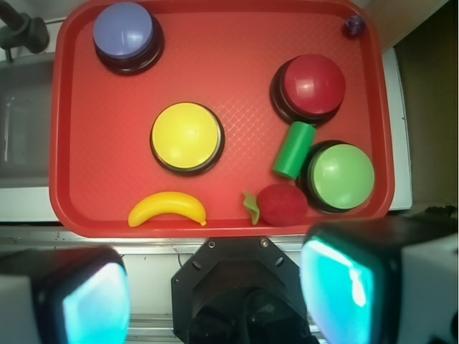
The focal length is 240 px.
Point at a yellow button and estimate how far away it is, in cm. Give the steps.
Position in the image: (186, 136)
Endpoints: (151, 135), (220, 135)
Size in the image = 220 - 151 = 69 px
True size ~ 7.4 cm
Depth = focal length * true size / size in the image = 240 * 7.4 / 69 = 25.7 cm
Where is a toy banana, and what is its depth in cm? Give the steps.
Position in the image: (166, 208)
Endpoints: (131, 209), (203, 208)
Size in the image = sqrt((203 - 131)**2 + (209 - 208)**2) = 72 px
True size ~ 8.1 cm
Depth = focal length * true size / size in the image = 240 * 8.1 / 72 = 27.0 cm
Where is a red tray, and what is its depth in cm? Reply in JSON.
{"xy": [237, 29], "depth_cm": 29.2}
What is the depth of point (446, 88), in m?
0.24
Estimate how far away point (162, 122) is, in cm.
25.1
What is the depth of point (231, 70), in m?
0.29
